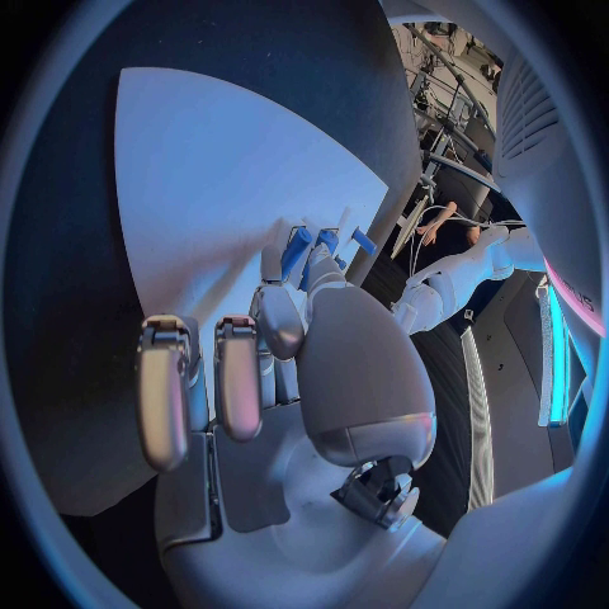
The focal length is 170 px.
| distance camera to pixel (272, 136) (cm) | 8.9 |
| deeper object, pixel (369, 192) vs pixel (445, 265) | pixel (445, 265) |
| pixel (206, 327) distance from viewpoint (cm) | 14.2 |
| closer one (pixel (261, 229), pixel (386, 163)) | pixel (261, 229) |
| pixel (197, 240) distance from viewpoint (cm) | 9.3 |
